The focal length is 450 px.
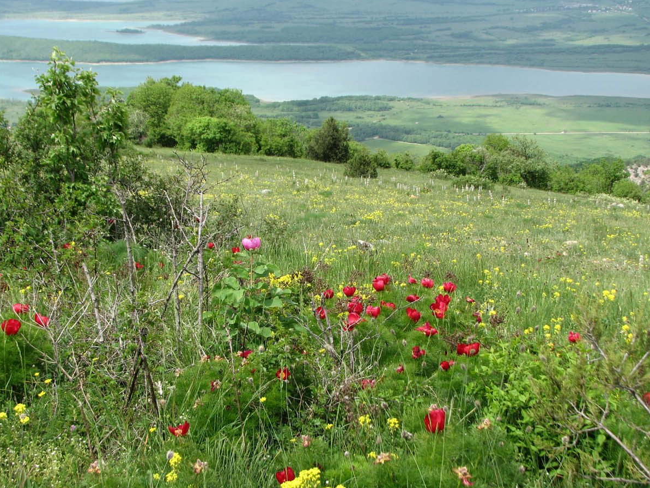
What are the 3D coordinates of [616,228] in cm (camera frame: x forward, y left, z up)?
(1431, -934, 49)

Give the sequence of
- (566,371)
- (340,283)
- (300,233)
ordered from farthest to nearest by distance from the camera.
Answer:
(300,233) > (340,283) > (566,371)

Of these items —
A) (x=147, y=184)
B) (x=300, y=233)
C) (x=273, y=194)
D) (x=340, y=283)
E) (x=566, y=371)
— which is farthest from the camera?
(x=273, y=194)

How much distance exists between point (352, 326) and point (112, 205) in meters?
4.25

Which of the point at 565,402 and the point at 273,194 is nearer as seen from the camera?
the point at 565,402

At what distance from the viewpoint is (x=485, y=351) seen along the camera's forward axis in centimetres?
278

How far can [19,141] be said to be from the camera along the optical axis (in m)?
6.45

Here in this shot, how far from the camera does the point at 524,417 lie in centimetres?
222

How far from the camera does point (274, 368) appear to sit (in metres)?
2.83

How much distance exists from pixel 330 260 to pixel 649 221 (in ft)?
55.3

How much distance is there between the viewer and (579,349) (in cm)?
246

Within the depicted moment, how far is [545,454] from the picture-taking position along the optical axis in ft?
6.80

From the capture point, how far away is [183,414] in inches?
95.8

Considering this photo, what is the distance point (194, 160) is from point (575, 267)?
26969mm

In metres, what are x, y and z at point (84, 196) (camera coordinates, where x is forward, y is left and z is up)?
(5.61, 3.02, 0.59)

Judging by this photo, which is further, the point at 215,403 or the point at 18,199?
the point at 18,199

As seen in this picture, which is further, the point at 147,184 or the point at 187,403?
the point at 147,184

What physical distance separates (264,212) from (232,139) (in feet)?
192

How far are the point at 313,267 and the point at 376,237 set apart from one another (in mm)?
4538

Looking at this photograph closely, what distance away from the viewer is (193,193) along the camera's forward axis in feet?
14.4

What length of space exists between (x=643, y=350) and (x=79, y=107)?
20.4 feet

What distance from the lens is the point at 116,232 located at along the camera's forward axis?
715 cm

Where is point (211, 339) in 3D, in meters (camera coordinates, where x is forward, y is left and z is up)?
(3.46, 0.88, -0.75)
